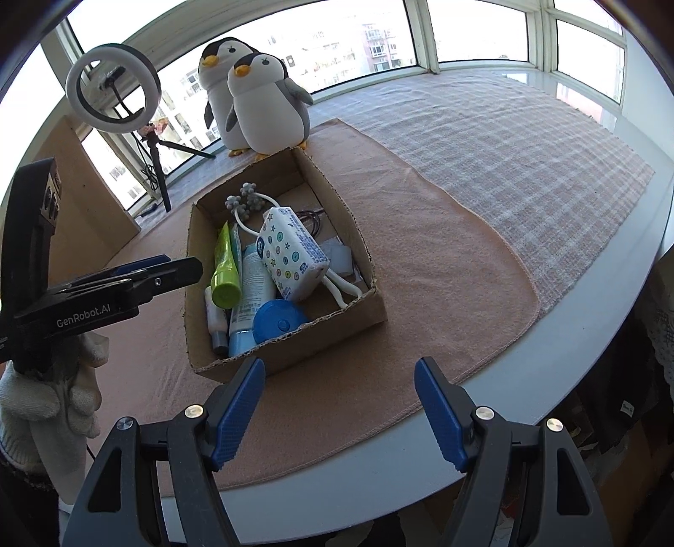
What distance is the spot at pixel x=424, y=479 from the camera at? about 0.155 m
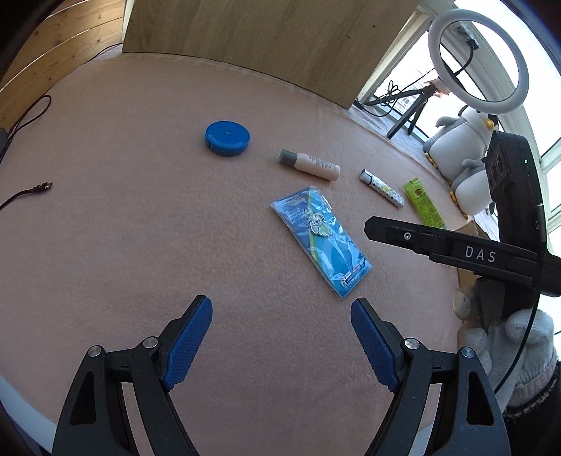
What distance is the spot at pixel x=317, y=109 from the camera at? about 0.335 m
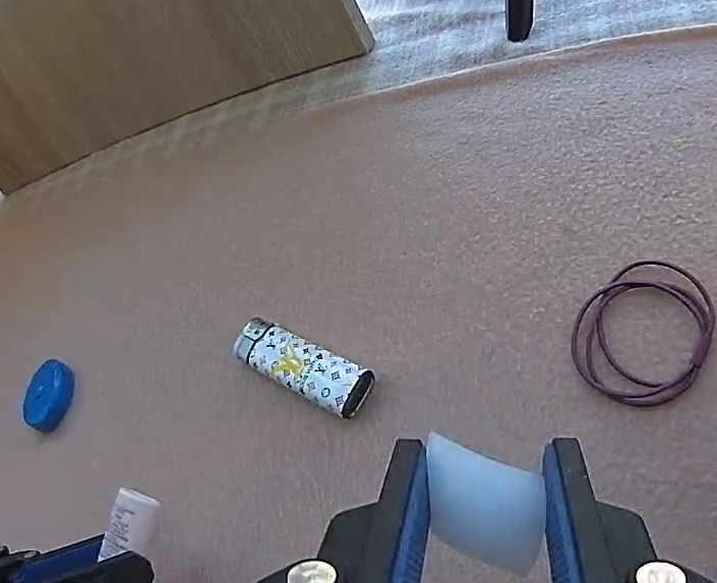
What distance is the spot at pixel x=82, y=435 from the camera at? about 0.363 m
